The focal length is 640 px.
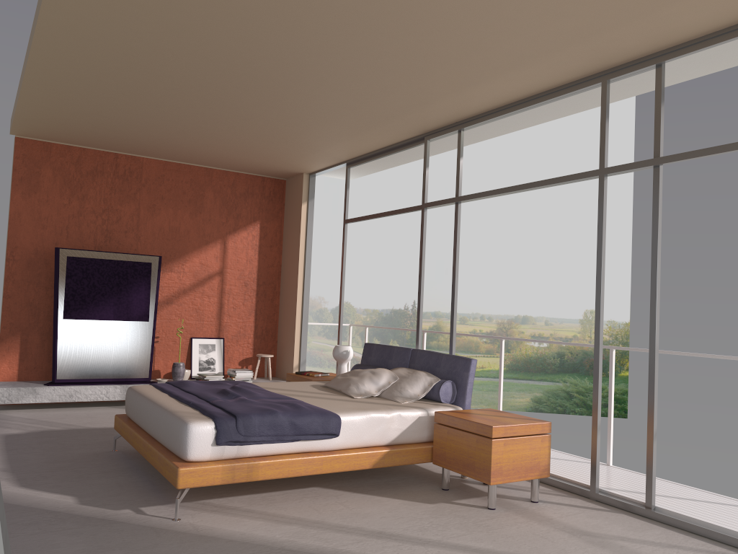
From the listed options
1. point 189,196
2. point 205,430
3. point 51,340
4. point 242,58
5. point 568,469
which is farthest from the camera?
point 189,196

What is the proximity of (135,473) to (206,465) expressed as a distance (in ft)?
3.93

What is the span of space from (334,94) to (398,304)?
20217mm

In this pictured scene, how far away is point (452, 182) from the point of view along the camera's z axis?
25.6 metres

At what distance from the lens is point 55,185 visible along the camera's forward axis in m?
7.76

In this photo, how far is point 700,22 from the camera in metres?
3.94

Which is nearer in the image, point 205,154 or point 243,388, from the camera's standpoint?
point 243,388

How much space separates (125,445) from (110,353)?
7.32 ft

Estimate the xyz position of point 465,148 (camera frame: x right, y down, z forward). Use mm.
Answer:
(3880, -5120, 25581)

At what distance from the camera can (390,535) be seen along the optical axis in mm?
3696

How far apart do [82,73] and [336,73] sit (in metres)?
2.17

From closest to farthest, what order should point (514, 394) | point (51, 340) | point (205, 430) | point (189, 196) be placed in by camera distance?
point (205, 430) → point (51, 340) → point (189, 196) → point (514, 394)

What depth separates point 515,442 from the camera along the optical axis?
4.34 metres

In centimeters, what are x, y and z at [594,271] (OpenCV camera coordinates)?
(871, -21, 2465)

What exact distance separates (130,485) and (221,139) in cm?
414

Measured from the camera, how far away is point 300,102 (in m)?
5.85

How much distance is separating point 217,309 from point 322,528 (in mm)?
5444

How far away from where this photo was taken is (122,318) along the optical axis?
7.71 m

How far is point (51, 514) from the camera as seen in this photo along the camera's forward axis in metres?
3.78

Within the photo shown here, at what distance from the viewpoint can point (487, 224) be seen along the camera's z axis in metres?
25.3

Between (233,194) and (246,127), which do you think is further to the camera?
(233,194)

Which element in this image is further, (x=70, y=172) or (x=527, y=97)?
(x=70, y=172)

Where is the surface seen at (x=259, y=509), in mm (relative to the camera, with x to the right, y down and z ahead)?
(-693, 1475, 4056)
